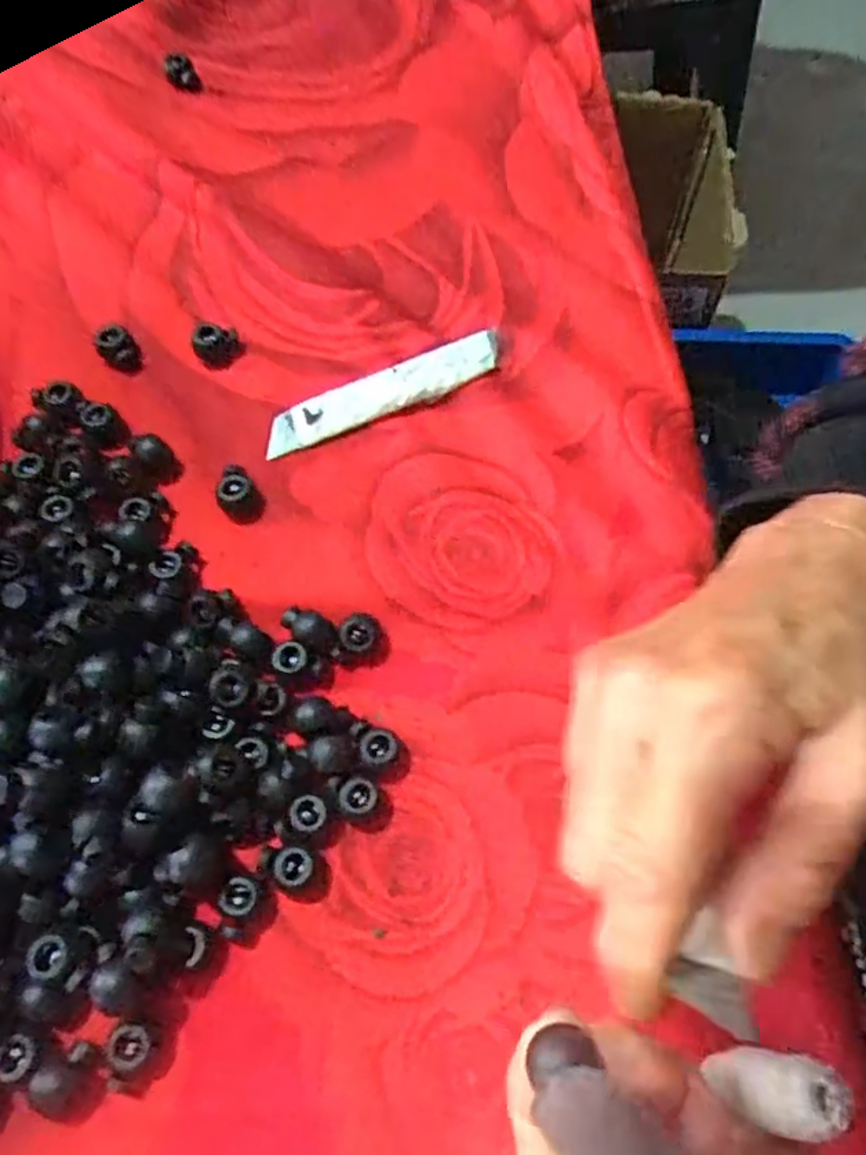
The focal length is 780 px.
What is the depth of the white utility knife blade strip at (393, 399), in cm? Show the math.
Endpoints: (267, 442), (500, 349)
True size ≈ 10.2 cm
Size in the image = √((500 − 267)² + (442 − 349)²) = 251 px
Distance = focal length × true size ÷ size in the image = 780 × 10.2 ÷ 251 = 31.7 cm
